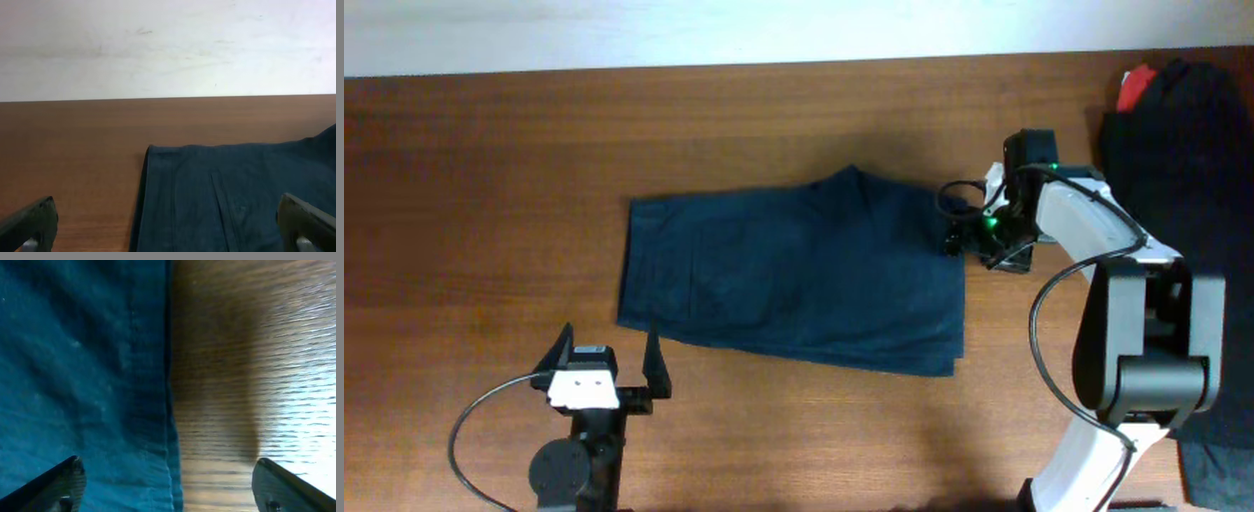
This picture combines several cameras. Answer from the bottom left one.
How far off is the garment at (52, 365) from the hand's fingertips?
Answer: 67 mm
